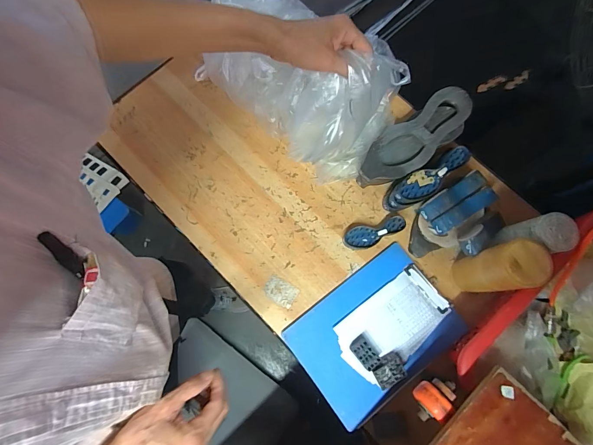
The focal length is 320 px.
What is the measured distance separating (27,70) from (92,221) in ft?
0.443

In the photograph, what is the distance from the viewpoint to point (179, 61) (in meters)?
0.830

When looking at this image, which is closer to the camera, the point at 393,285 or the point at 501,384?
the point at 501,384

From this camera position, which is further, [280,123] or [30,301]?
[280,123]

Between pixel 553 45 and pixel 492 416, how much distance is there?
4.852 feet

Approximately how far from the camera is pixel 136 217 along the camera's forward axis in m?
1.417

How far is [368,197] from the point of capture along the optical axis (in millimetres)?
737

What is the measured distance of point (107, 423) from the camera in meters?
0.296

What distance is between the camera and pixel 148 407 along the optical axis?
0.376 m

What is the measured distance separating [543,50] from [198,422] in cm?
171.3

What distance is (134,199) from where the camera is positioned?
1.403 meters

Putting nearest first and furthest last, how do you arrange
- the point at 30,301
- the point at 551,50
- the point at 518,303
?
the point at 30,301 < the point at 518,303 < the point at 551,50

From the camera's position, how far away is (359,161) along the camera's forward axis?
70.4 cm

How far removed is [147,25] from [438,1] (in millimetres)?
1517

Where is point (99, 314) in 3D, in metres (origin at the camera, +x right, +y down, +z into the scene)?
(-0.176, 0.082, 0.289)

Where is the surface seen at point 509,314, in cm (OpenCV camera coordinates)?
(34.4, 14.8, 52.2)

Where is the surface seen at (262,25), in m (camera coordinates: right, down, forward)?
(-0.039, -0.226, 0.372)

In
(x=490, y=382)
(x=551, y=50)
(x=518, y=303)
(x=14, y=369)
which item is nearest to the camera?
(x=14, y=369)

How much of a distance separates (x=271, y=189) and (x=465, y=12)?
133.1 centimetres

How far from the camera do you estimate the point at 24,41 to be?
266mm

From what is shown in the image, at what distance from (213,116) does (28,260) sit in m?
0.608

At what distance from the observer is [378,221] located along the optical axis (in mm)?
724

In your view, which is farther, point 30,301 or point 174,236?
point 174,236
